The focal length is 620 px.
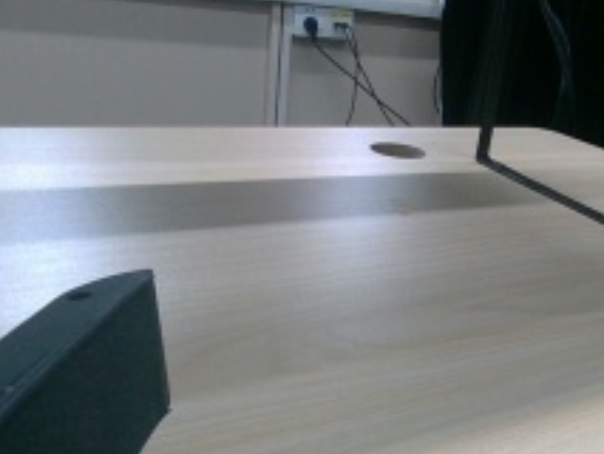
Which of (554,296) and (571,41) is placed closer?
(554,296)

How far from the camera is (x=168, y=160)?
1.947ft

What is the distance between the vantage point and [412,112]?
2075 millimetres

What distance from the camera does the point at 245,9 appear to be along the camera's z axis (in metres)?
1.735

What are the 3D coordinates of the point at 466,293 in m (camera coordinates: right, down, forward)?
(0.102, 0.041, 0.370)

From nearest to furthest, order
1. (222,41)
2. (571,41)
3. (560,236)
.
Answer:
(560,236) → (571,41) → (222,41)

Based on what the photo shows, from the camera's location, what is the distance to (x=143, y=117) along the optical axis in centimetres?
173.7

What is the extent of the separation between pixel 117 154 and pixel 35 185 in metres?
0.105

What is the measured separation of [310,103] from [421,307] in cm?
163.4

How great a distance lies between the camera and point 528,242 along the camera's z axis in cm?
45.9

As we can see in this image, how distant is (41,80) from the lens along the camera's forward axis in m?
1.616

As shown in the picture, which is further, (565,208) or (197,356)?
(565,208)

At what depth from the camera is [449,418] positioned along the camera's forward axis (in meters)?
0.252

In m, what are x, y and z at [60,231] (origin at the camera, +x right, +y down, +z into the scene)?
(-0.151, 0.003, 0.423)

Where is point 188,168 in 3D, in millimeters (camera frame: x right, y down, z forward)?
(-97, -51, 573)

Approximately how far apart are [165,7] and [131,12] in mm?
84

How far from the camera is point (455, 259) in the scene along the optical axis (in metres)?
0.418

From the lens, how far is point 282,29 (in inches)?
70.65

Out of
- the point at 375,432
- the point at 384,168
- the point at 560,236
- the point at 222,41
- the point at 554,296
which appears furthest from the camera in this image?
the point at 222,41

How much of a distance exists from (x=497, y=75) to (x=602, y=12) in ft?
2.964

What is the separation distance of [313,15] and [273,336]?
165.9 centimetres

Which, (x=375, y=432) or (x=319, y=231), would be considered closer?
(x=375, y=432)

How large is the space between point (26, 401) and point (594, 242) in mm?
481
